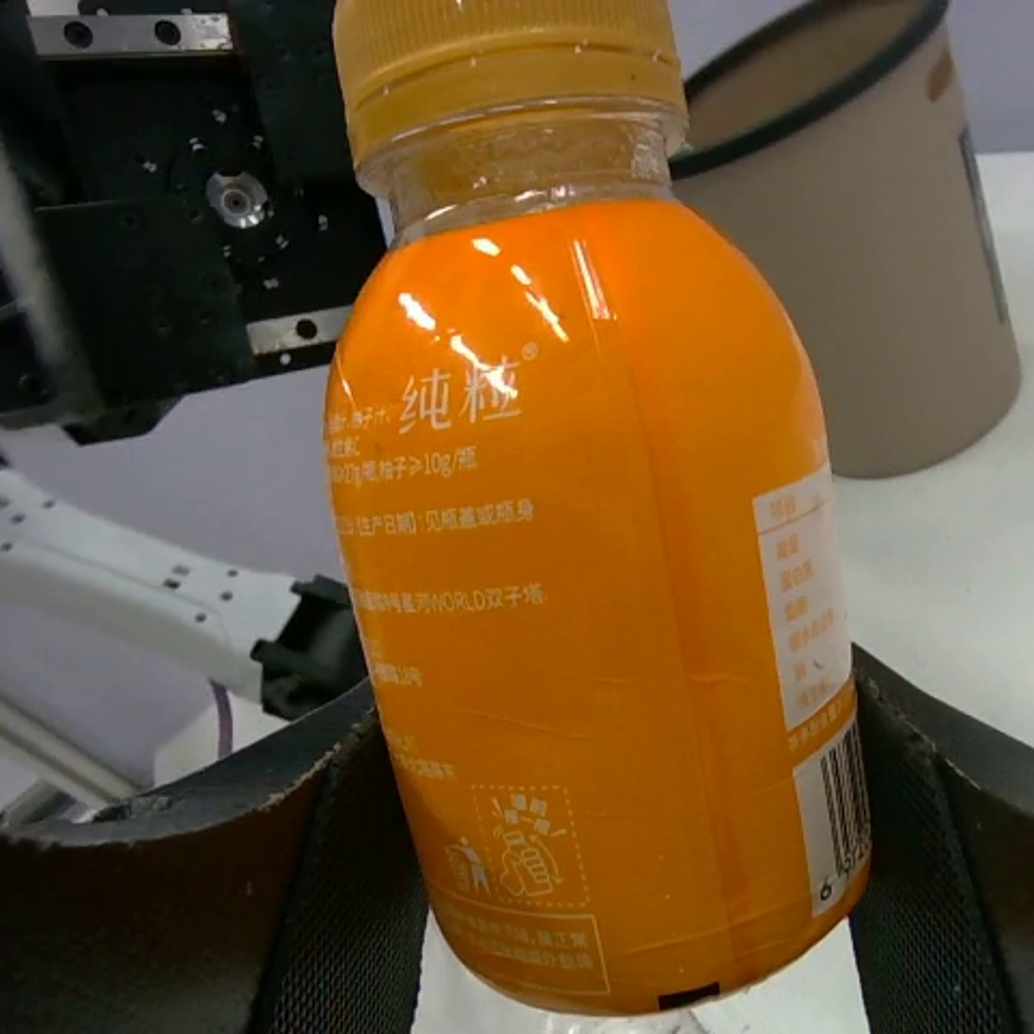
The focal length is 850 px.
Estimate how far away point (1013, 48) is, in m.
0.769
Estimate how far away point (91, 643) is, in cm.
70.7
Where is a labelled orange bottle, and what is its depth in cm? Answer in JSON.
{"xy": [582, 500], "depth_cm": 7.9}
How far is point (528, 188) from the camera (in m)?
0.089
